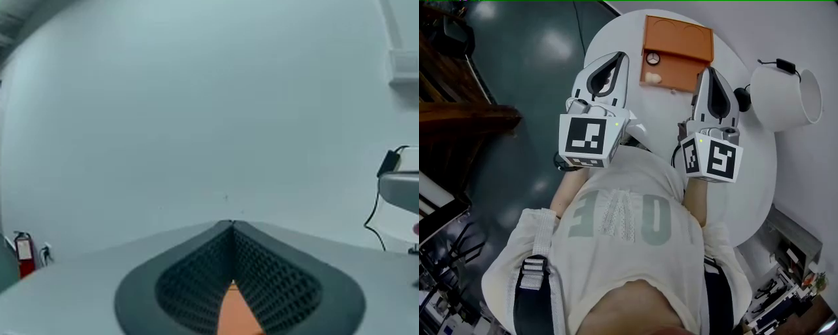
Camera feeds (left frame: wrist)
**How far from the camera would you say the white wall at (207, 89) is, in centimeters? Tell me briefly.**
The white wall at (207, 89) sits 62.5cm from the camera.

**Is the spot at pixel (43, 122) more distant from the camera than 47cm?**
Yes

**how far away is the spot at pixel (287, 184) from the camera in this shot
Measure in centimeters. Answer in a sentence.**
The distance from the camera to the spot at pixel (287, 184) is 54.4cm.

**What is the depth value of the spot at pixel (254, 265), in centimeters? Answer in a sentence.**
As far as I can tell, the spot at pixel (254, 265) is 9.2cm from the camera.

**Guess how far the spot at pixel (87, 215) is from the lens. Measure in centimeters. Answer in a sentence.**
The distance from the camera to the spot at pixel (87, 215) comes out to 93.6cm.

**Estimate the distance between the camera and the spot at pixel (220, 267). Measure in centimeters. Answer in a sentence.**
The distance from the camera to the spot at pixel (220, 267) is 10.3cm.

